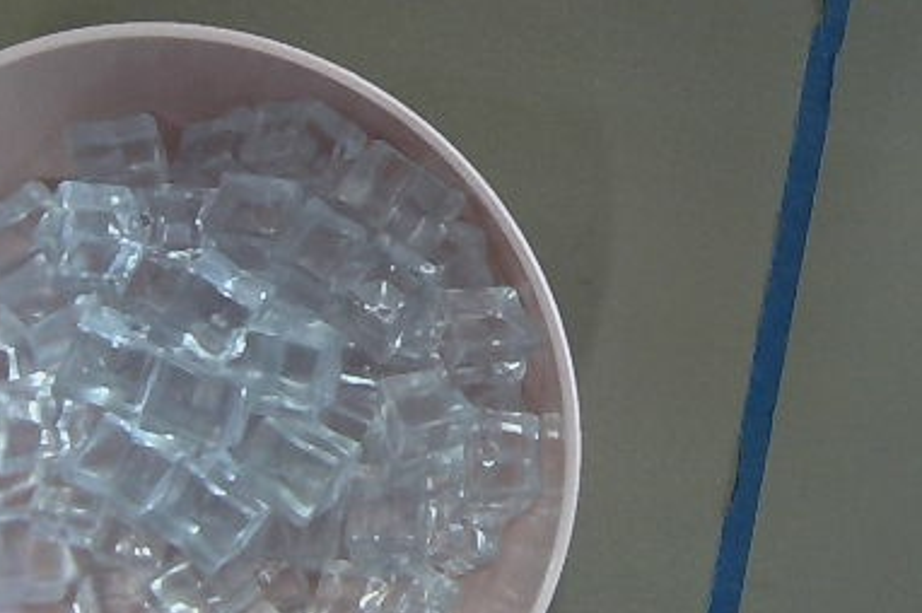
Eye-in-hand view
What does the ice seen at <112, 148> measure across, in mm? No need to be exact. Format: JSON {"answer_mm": 17}
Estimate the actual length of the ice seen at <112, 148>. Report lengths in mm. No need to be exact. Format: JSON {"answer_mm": 25}
